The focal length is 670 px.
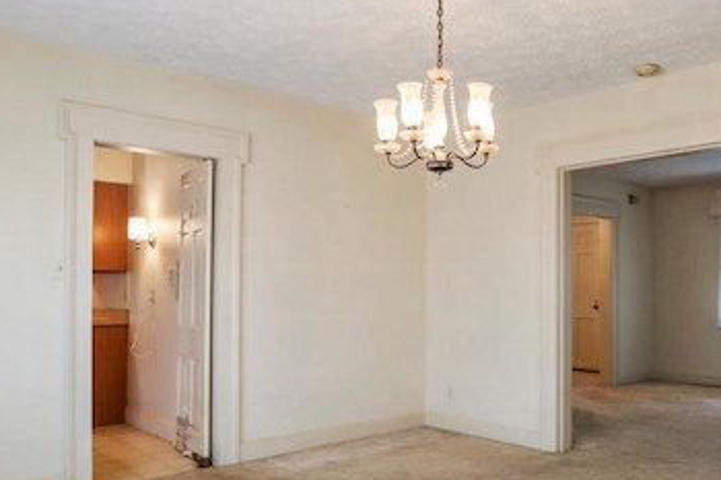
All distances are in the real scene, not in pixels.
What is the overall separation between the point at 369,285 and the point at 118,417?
8.80 feet

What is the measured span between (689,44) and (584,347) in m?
6.27

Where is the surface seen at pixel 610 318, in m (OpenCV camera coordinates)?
(3.20, 1.00, 8.11)

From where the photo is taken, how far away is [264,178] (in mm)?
5090

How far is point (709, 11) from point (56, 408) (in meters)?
4.23

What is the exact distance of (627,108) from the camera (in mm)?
4466

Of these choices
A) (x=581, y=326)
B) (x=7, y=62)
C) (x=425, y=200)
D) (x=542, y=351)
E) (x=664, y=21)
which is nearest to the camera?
(x=664, y=21)

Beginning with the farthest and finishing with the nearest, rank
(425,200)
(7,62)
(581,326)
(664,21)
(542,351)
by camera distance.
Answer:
1. (581,326)
2. (425,200)
3. (542,351)
4. (7,62)
5. (664,21)

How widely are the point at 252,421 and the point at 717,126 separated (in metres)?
3.74

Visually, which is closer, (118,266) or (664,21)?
(664,21)

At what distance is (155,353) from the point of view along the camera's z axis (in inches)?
230

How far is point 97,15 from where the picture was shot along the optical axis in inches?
150

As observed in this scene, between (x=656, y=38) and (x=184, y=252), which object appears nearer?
(x=656, y=38)

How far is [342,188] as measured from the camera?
5.47 metres

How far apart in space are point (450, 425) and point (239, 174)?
2674 mm

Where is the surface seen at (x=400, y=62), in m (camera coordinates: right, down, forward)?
(0.27, -1.10, 4.25)

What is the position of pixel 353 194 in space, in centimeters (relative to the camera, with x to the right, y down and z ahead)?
(-3, -36, 552)

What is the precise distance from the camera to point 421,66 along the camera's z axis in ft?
14.1

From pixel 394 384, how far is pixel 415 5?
331 centimetres

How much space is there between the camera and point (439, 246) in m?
5.84

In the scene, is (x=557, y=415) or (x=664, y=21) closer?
(x=664, y=21)

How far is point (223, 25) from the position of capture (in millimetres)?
3825

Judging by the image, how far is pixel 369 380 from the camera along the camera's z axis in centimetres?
552
